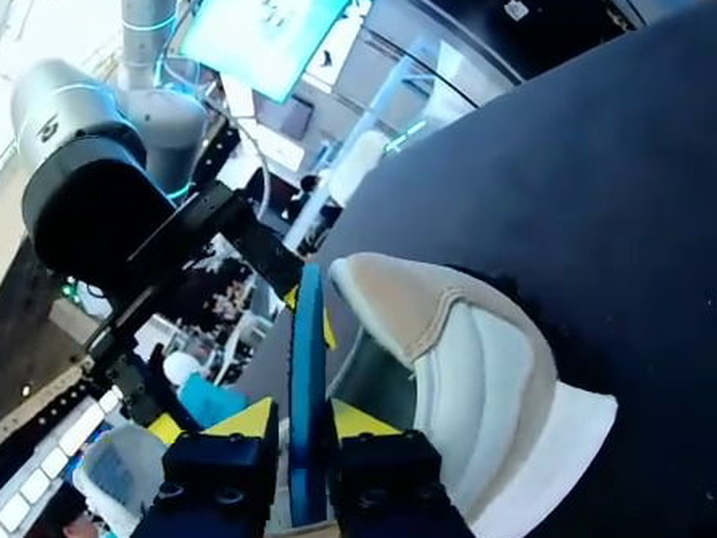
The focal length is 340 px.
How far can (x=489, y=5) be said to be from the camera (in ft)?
4.288

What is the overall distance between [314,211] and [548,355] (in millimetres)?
2077

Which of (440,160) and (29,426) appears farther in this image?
(29,426)

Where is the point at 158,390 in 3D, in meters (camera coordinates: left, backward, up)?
(0.106, -0.153, -0.067)

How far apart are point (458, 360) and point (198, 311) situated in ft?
19.130

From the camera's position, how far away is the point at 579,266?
165 mm

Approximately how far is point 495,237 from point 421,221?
16.8cm

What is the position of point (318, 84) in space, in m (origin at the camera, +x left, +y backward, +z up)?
(0.461, -4.109, 2.491)

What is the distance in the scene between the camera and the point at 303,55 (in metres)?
1.356

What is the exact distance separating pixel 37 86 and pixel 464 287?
340 mm

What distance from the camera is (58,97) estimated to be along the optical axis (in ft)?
0.515

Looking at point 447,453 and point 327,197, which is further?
point 327,197

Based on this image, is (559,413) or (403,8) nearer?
(559,413)

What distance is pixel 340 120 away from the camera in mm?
4798

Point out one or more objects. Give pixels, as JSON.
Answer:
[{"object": "insole", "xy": [305, 358]}]

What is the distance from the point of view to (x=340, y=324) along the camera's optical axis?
466mm

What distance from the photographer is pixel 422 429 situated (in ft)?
0.280

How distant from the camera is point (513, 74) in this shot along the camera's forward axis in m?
1.464
